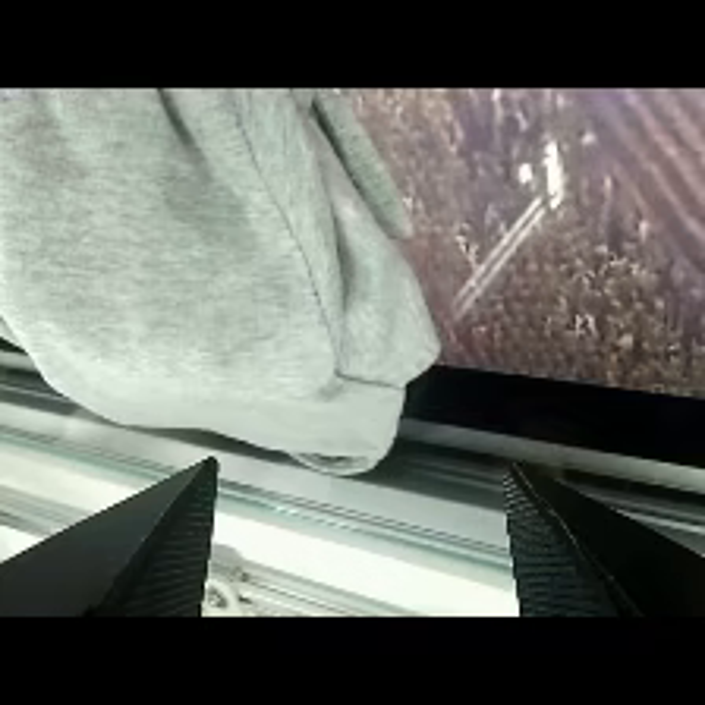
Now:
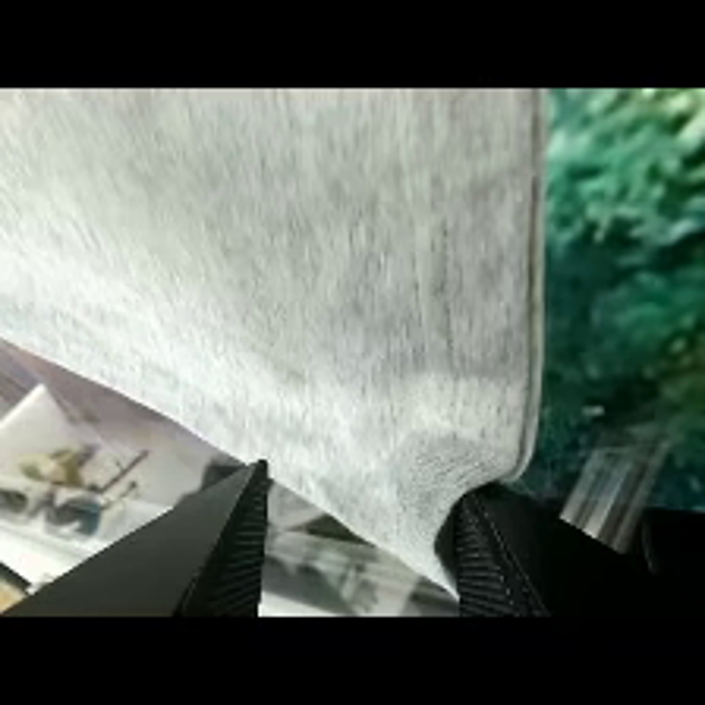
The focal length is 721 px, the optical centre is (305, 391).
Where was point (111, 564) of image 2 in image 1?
on the gripper
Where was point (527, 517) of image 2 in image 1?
on the gripper
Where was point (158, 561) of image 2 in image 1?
on the gripper
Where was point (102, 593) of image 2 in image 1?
on the gripper
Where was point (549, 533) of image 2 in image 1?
on the gripper
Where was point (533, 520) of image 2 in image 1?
on the gripper
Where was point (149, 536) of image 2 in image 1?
on the gripper
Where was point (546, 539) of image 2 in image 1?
on the gripper
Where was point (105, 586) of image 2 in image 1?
on the gripper
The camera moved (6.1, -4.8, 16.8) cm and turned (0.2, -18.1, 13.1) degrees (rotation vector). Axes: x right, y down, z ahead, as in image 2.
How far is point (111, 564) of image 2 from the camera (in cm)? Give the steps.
In image 1: it moves with the camera, so can't triangulate
Depth by eye: about 11.8 cm
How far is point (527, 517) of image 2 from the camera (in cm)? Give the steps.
In image 1: it moves with the camera, so can't triangulate
Depth by eye: about 13.7 cm
